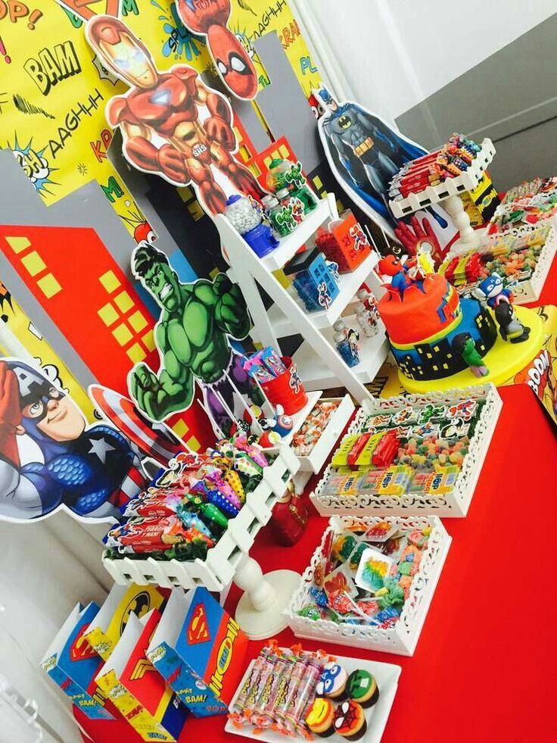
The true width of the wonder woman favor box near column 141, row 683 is 8 centimetres.
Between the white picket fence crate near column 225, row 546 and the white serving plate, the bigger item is the white picket fence crate.
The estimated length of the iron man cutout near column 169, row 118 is 41 centimetres.
